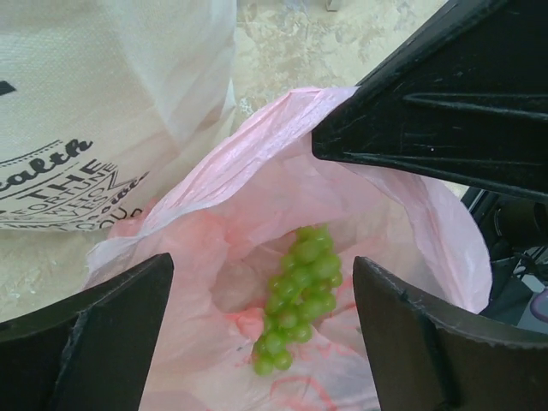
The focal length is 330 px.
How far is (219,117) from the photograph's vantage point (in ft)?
1.03

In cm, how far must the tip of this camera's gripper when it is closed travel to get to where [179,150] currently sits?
15.6

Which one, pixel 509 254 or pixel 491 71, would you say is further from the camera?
pixel 509 254

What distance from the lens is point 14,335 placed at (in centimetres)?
6.4

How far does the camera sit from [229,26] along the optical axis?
0.20 m

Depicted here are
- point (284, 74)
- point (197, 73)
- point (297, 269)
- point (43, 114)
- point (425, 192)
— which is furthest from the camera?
point (284, 74)

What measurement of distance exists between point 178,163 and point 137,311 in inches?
8.43

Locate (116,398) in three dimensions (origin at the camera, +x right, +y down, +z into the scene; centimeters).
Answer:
(-4.9, 5.7, 9.8)

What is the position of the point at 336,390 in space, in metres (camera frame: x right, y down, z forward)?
(0.055, 0.179, 0.324)

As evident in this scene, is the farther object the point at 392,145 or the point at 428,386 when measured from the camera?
the point at 392,145

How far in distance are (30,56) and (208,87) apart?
157 millimetres

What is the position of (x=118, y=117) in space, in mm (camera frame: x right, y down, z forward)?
(-67, -37, 137)

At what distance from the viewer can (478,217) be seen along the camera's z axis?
0.44 metres

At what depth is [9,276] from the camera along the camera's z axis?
12.01 inches

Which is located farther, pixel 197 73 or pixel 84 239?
pixel 84 239

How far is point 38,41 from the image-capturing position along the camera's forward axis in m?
0.08

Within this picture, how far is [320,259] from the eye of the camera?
29.0 centimetres

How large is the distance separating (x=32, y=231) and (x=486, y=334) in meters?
0.38

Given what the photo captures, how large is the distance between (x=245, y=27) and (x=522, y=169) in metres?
0.40

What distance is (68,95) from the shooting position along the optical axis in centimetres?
10.5

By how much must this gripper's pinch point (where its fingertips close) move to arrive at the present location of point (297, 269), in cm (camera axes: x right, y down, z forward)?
(2.4, 2.9, 14.7)

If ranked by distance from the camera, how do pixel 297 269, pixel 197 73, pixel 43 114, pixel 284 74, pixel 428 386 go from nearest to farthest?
pixel 428 386
pixel 43 114
pixel 197 73
pixel 297 269
pixel 284 74

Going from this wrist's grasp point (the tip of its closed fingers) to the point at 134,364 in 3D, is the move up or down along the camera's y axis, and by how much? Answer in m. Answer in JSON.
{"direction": "down", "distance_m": 0.028}

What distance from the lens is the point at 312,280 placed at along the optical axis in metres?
0.30

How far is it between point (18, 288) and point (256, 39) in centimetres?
37.4

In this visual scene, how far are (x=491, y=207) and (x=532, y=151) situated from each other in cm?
40.7

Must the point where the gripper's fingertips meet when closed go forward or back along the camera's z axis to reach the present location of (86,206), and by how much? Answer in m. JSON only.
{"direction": "forward", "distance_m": 0.062}
